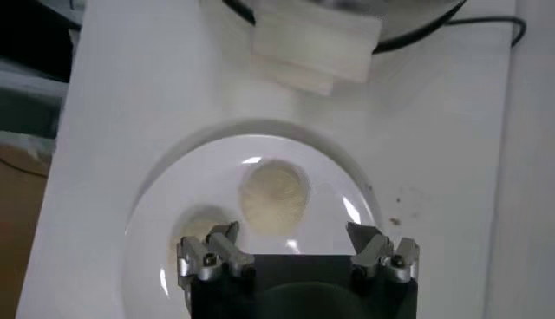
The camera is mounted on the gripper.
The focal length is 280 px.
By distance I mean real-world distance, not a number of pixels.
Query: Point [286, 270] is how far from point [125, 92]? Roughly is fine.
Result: about 32 cm
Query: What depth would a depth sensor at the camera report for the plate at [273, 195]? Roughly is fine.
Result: about 36 cm
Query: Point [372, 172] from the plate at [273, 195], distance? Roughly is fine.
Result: about 14 cm
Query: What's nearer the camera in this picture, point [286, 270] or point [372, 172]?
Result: point [286, 270]
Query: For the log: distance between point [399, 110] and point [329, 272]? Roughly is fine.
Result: about 31 cm
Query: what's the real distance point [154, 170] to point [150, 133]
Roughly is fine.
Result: about 5 cm
